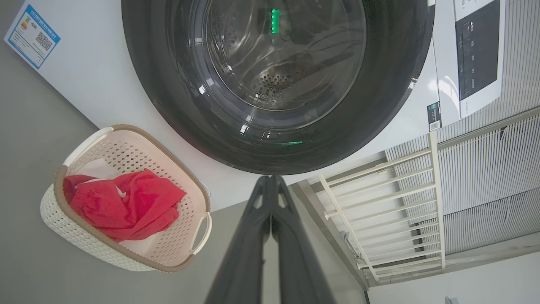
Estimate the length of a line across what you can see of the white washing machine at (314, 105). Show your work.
Physical size ≈ 87.9 cm
Opposite edges: (73, 105), (485, 105)
Apparent size = 485 - 73 = 412 px
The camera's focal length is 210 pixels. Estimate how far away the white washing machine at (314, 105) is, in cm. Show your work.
Depth = focal length * physical size / apparent size = 210 * 87.9 / 412 = 44.8 cm
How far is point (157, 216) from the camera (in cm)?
40.5
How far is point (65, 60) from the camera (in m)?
0.381
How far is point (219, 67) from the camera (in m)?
0.409
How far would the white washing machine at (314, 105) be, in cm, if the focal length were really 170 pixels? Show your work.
Depth = focal length * physical size / apparent size = 170 * 87.9 / 412 = 36.3 cm
